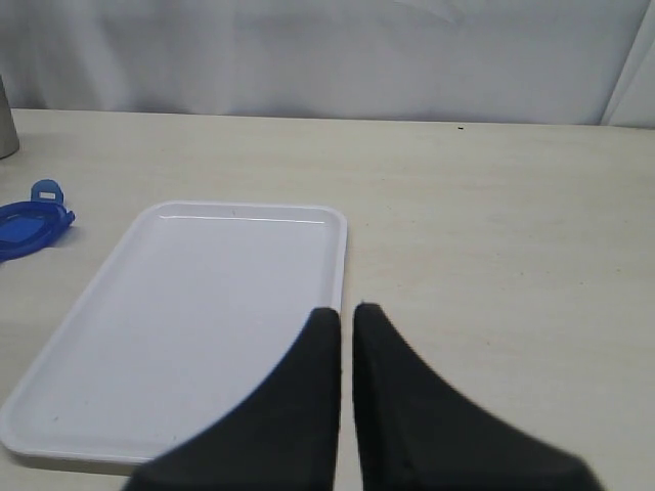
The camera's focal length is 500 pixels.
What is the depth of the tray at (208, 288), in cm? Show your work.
Real size ≈ 29.2 cm
Opposite edges: (32, 456), (299, 206)
Size in the image = √((299 - 32)² + (456 - 206)²) = 366 px
Depth = focal length · real size / size in the image = 500 · 29.2 / 366 = 39.9 cm
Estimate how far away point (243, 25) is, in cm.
65.1
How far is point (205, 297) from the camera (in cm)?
41.0
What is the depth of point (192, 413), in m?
0.322
